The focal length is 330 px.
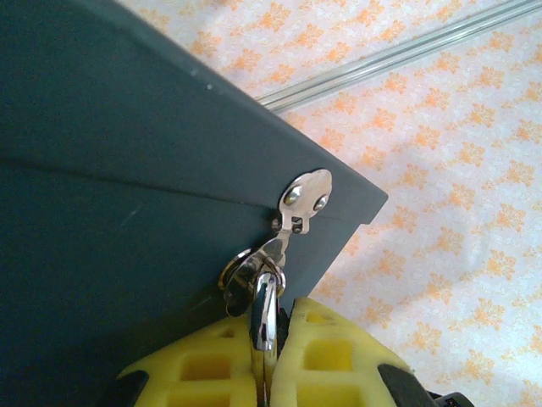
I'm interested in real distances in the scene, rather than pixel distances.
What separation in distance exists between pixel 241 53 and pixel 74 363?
2.010 feet

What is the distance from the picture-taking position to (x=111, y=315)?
68 millimetres

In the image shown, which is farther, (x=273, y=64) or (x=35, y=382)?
(x=273, y=64)

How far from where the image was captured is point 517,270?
606mm

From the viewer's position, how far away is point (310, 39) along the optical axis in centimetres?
62.5

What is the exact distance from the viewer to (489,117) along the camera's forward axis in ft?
2.263

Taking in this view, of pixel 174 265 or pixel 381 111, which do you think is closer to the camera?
pixel 174 265

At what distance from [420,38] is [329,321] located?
2.688 ft

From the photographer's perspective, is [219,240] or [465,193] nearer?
[219,240]

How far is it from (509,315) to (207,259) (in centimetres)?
70.0

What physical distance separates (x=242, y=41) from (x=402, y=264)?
50.1 centimetres

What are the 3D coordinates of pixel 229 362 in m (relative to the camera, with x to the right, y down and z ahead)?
(-0.008, 0.033, 0.070)

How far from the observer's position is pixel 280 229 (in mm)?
100

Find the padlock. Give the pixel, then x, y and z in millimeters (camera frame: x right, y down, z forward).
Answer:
(261, 300), at (-1, 22, 76)

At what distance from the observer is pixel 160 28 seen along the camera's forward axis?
1.627 feet

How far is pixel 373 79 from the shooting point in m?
0.747

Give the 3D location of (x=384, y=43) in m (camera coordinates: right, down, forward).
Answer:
(0.253, -0.344, 0.710)

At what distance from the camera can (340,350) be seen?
2.75 inches
